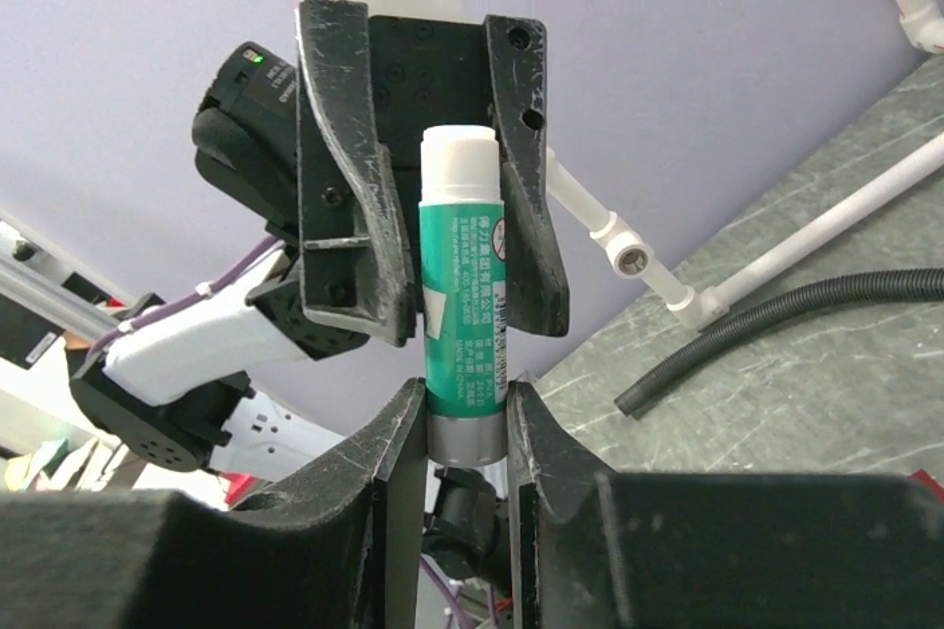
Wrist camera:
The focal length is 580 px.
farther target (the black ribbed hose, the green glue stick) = the black ribbed hose
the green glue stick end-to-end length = 76 mm
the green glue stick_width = 18 mm
